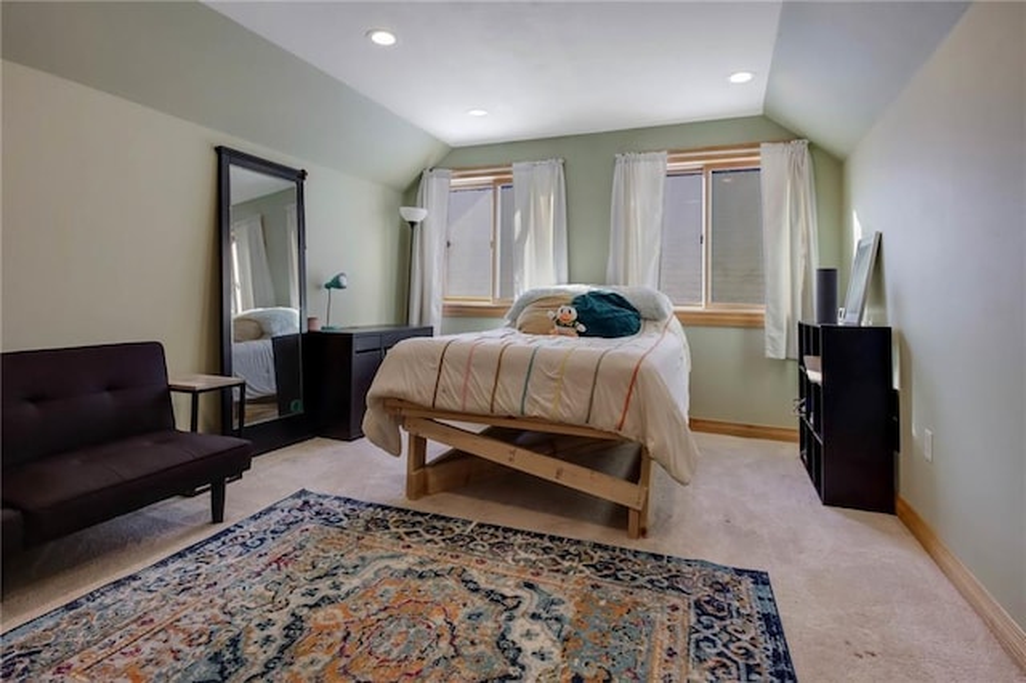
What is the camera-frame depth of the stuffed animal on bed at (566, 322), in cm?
347.5
